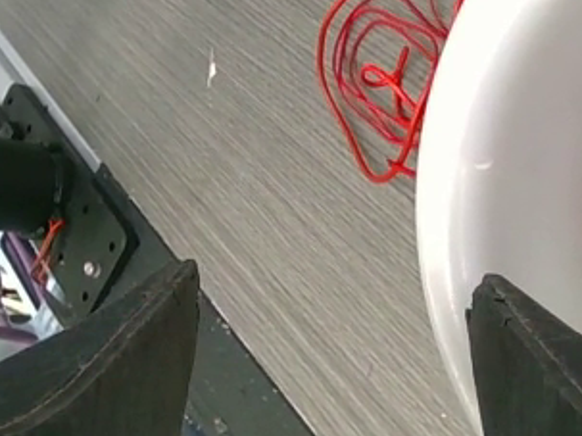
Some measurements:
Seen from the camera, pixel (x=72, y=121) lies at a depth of 54 cm.
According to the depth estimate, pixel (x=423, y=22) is 34 cm from the camera.
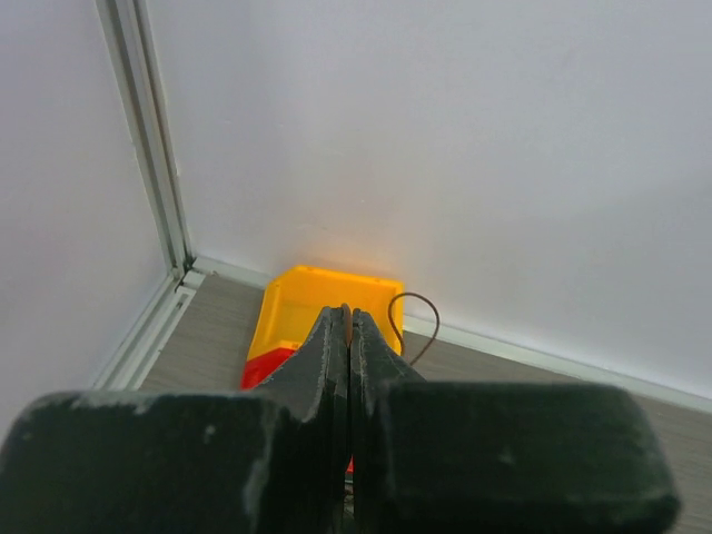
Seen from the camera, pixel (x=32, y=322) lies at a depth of 41 cm.
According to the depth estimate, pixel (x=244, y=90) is 44 cm from the camera.
